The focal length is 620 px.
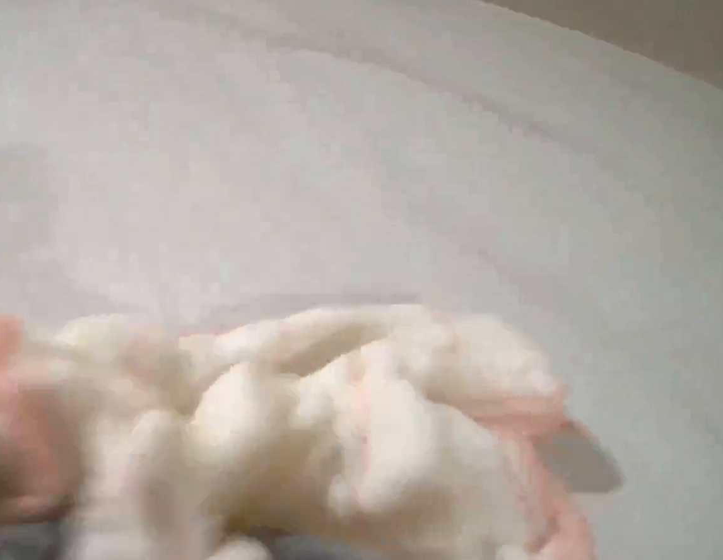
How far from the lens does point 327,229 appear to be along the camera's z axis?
0.758 ft

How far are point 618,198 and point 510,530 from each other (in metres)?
0.26

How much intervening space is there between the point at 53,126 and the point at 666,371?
0.25 meters

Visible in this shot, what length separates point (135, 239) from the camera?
7.59 inches

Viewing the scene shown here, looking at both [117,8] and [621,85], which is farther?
[621,85]

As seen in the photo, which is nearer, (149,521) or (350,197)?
(149,521)

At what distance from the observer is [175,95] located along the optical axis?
29.1 cm

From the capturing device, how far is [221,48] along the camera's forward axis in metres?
0.36

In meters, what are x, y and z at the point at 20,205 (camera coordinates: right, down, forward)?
(-0.111, -0.028, 0.189)

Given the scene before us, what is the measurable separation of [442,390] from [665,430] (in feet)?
0.32

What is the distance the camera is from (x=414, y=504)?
0.374ft

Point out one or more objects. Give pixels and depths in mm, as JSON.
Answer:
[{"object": "cloth", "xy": [255, 427], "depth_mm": 109}]

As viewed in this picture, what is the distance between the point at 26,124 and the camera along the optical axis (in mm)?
233

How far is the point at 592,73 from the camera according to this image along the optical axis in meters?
0.56

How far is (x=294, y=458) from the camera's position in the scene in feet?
0.37

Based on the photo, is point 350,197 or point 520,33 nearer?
point 350,197

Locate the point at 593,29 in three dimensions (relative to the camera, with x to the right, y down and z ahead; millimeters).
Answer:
(321, -341, 911)

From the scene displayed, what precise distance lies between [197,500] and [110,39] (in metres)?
0.31
